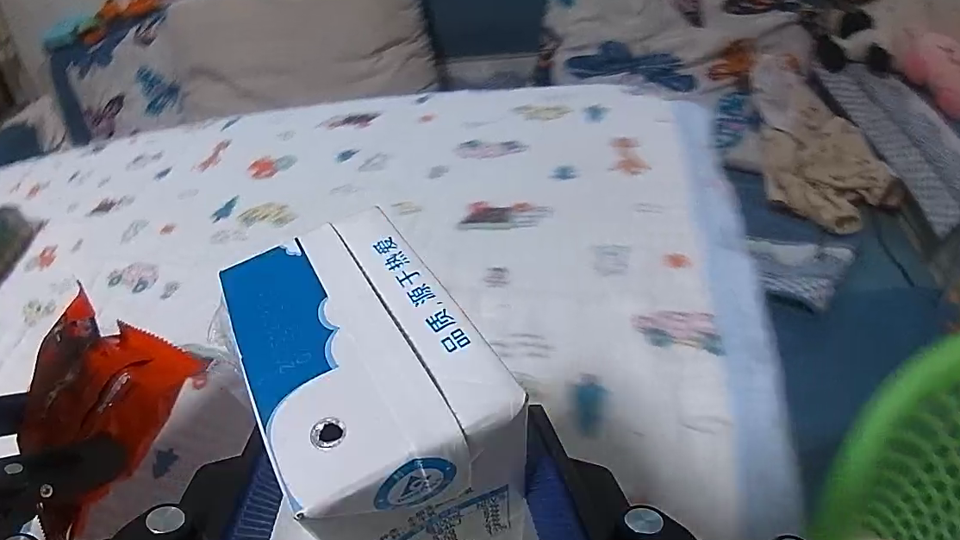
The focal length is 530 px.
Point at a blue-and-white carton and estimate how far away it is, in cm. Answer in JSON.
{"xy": [391, 419], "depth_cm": 8.3}
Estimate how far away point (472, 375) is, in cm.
8.6
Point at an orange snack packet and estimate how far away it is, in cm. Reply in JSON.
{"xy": [95, 385], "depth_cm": 18.4}
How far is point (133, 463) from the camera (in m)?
0.178
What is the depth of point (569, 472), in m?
0.088
